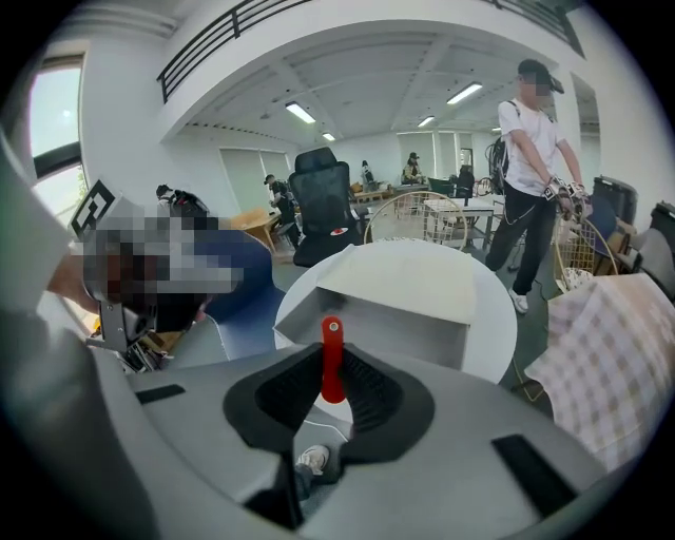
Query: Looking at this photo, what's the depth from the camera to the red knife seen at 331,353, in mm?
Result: The red knife seen at 331,353 sits about 102 mm away.
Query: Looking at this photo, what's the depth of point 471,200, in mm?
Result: Point 471,200 sits about 1368 mm away.
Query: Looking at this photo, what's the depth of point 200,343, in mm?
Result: Point 200,343 sits about 1171 mm away.
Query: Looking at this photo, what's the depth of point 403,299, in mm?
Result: Point 403,299 sits about 205 mm away.
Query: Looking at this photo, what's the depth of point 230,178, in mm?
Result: Point 230,178 sits about 2726 mm away.
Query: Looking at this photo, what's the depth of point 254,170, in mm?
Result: Point 254,170 sits about 3458 mm away.
